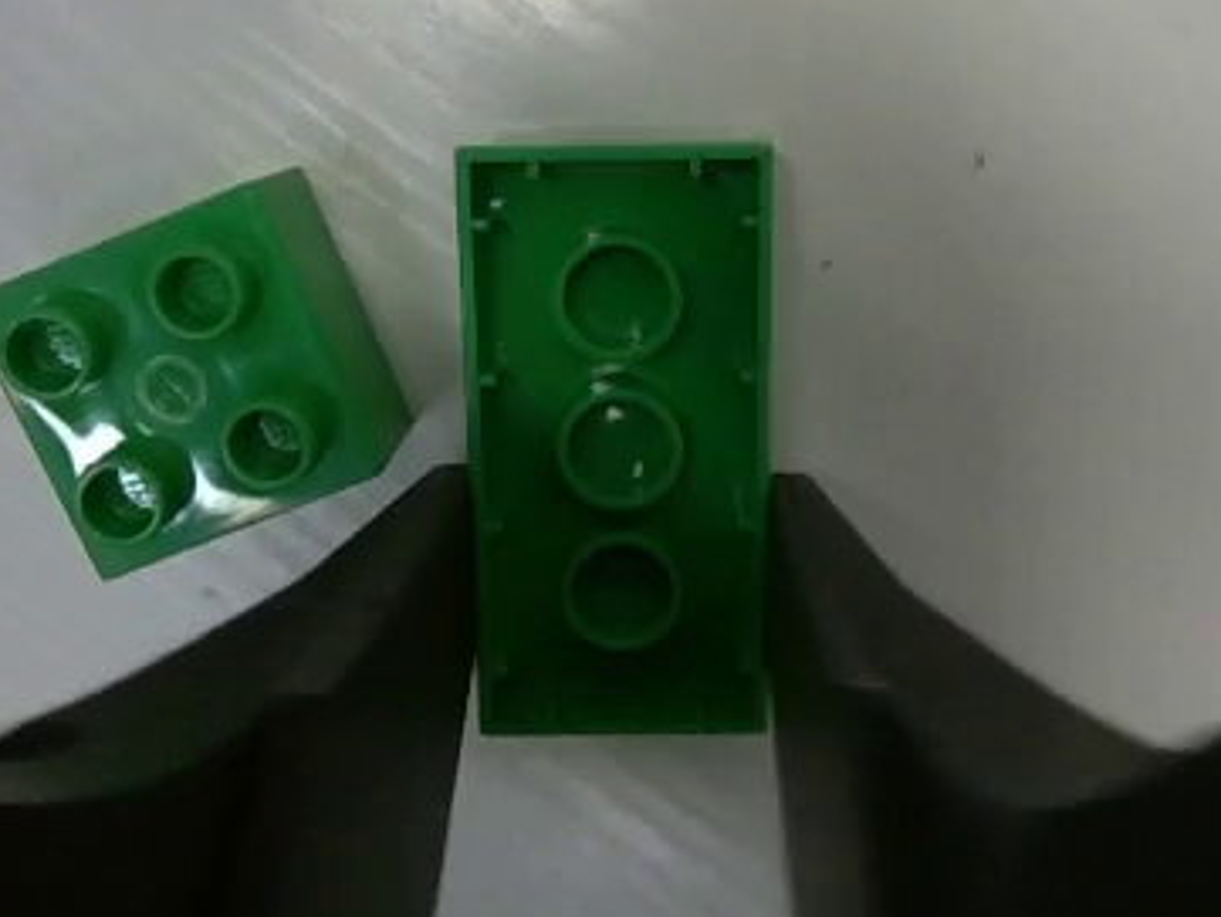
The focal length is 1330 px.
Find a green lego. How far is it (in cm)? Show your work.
Pixel: (194, 373)
Edges: (134, 232), (253, 520)
Apparent size = √((253 - 134)² + (520 - 232)²) = 312 px
True size ≈ 3.0 cm
Distance from the camera = focal length × true size / apparent size = 1330 × 3.0 / 312 = 12.8 cm
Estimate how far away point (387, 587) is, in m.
0.107
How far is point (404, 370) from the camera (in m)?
0.147
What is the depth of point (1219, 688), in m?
0.157
